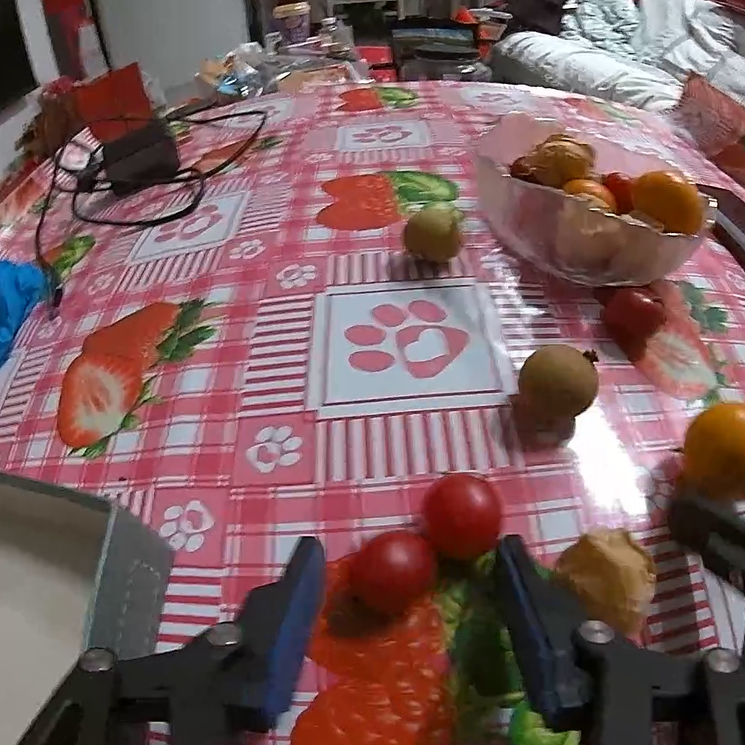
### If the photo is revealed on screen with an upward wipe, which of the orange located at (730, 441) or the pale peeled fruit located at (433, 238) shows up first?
the orange

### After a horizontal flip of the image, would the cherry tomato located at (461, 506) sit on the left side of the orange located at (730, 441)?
no

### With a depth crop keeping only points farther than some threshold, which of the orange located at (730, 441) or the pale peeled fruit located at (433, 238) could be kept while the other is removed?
the pale peeled fruit

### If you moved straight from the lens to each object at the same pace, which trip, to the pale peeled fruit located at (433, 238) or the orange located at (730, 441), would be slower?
the pale peeled fruit

